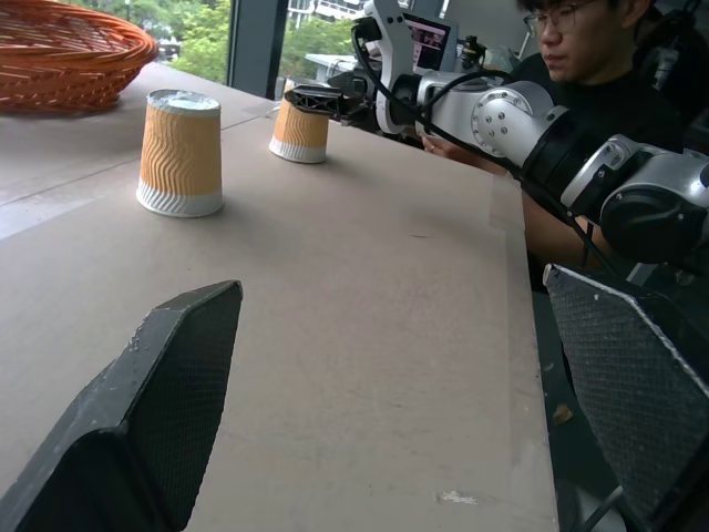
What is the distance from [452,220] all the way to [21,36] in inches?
21.52

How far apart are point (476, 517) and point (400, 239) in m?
0.25

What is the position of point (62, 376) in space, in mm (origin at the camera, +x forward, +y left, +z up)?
(204, 138, -51)

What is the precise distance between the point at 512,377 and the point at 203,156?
274 mm

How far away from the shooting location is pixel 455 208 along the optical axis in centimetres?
49.7

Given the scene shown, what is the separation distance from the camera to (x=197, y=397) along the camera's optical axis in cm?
7.6

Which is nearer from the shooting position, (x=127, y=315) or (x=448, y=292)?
(x=127, y=315)

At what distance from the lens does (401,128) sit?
46.2cm

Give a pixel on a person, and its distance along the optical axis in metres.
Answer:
(582, 54), 0.754 metres

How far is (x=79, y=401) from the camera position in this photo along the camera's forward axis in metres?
0.06

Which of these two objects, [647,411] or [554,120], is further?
[554,120]

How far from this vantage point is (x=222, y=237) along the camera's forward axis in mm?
342

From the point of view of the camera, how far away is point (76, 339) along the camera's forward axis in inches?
8.82

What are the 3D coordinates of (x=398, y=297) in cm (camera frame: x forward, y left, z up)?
(33.0, -3.2, -2.1)

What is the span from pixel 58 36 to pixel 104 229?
1.276 ft

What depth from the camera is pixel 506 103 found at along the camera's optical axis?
1.187 ft

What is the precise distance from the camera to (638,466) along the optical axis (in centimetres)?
6.9

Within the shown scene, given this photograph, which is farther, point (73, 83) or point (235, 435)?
point (73, 83)
